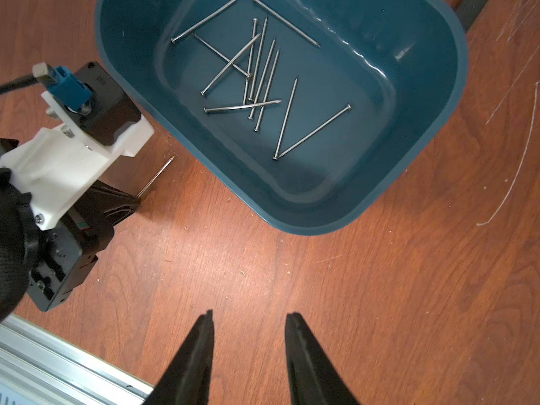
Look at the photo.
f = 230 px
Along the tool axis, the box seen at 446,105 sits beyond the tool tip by 81 millimetres.
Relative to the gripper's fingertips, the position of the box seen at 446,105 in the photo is higher.
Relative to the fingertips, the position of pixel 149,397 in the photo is lower.
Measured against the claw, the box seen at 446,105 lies right.
